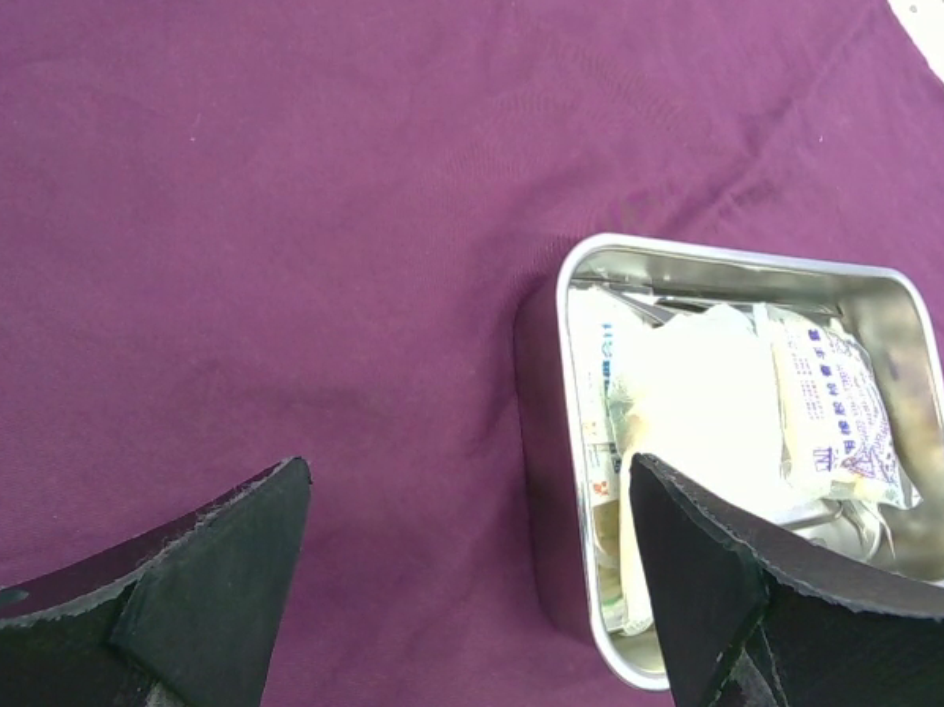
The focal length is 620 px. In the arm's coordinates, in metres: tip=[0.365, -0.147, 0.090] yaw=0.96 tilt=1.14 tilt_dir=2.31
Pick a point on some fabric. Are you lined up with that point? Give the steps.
Fabric: pixel (281, 202)
Spot straight below the gripper: (382, 482)
Error right in the image ≈ -0.042 m
Error up in the image ≈ 0.095 m
Image right, in the arm's axes = (cos(yaw), sin(yaw)) = (cos(0.96), sin(0.96)) = (0.574, 0.819)
Image up, in the arm's axes = (-sin(yaw), cos(yaw)) = (-0.819, 0.574)
Move = error right × image right + error up × image up = -0.042 × (0.574, 0.819) + 0.095 × (-0.819, 0.574) = (-0.102, 0.020) m
Target = tip + move = (0.365, -0.147) + (-0.102, 0.020) = (0.263, -0.127) m
Length of the move = √((-0.102)² + 0.020²) = 0.104 m
Lined up (within 0.02 m)? 0.104 ≥ 0.02, so no
